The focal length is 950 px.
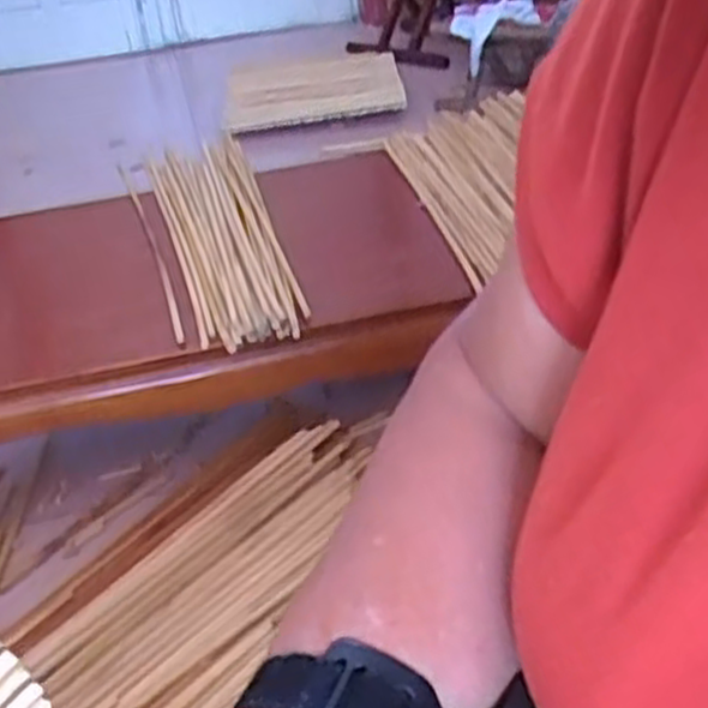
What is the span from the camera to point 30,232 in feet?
4.341

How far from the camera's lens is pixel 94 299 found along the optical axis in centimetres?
118.4

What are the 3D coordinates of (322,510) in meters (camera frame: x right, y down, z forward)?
(-0.033, 0.165, 1.003)

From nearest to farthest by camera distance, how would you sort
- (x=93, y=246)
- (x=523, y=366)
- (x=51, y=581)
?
(x=523, y=366) < (x=51, y=581) < (x=93, y=246)

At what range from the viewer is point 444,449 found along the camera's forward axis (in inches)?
12.40

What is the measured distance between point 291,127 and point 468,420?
181.2cm

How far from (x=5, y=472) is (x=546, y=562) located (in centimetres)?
104.3

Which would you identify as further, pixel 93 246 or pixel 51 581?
pixel 93 246

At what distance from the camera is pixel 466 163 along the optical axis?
4.135 ft

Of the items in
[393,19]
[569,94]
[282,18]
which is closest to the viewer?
[569,94]

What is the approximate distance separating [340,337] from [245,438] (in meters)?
0.210

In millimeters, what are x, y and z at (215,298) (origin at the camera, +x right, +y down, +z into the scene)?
(-153, -62, 1071)

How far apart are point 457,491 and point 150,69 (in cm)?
272.8

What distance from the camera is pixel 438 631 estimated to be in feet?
0.928

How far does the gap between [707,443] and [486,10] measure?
6.286ft

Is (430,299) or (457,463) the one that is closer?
(457,463)

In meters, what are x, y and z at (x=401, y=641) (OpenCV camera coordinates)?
(0.014, 0.085, 0.280)

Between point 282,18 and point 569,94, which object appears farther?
point 282,18

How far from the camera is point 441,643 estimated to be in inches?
11.12

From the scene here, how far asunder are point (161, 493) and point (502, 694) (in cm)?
85.2

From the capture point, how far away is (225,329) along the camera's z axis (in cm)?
102.3

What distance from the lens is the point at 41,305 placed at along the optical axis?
3.896 ft

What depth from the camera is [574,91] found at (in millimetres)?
263
